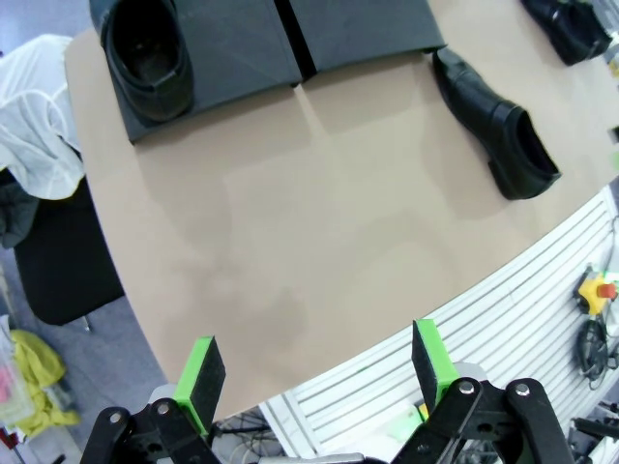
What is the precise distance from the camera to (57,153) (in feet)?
2.364

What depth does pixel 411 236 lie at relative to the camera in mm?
461

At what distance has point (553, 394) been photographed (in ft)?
2.132

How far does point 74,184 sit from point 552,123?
1175 millimetres

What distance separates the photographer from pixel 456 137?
0.490 m

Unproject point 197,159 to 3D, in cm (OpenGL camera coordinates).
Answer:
(-14.2, 9.9, -41.7)

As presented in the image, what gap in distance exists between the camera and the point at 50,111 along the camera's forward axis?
23.26 inches

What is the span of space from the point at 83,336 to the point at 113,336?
0.460ft

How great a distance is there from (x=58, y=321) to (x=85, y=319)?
423mm

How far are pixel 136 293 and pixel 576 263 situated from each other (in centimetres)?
91.9

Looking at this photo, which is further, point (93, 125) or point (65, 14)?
point (65, 14)

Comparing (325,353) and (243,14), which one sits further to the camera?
(325,353)

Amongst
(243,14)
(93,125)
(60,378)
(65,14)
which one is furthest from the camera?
(65,14)

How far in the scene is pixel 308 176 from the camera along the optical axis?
44.1 centimetres

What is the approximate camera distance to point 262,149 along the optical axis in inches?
17.05

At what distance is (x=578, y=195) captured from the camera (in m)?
0.540

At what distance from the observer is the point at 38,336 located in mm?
1110

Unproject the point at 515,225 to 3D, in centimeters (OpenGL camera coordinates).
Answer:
(32.9, 2.0, -49.9)

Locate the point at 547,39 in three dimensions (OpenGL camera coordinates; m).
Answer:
(0.540, 0.453, -0.572)

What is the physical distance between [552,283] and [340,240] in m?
0.572

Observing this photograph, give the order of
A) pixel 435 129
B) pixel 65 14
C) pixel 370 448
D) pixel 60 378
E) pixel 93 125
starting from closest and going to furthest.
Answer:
pixel 93 125 < pixel 435 129 < pixel 370 448 < pixel 60 378 < pixel 65 14

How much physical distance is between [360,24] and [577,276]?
76.1 cm

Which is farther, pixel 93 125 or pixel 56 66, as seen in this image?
pixel 56 66
